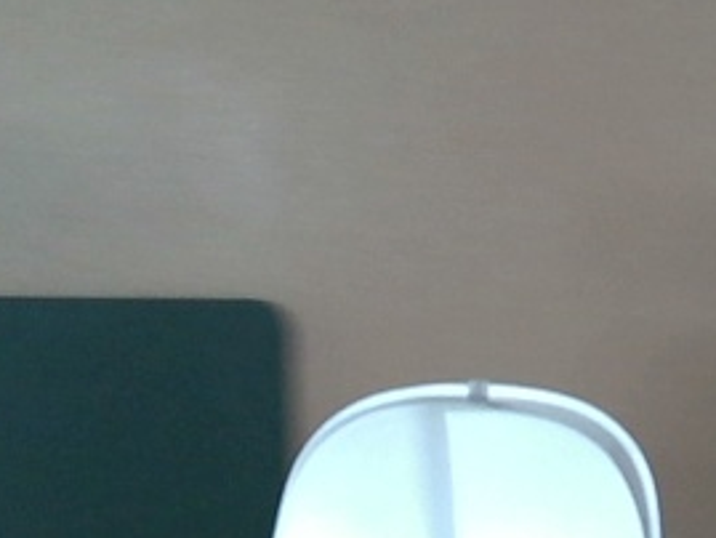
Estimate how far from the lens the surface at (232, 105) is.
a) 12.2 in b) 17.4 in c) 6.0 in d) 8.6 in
a)
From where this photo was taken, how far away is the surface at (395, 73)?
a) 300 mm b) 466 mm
a)
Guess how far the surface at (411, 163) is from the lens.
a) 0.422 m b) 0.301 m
b)
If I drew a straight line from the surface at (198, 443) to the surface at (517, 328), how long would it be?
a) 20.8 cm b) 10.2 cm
b)
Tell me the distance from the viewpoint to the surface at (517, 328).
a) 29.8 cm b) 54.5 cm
a)
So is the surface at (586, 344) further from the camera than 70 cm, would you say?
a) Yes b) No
b)
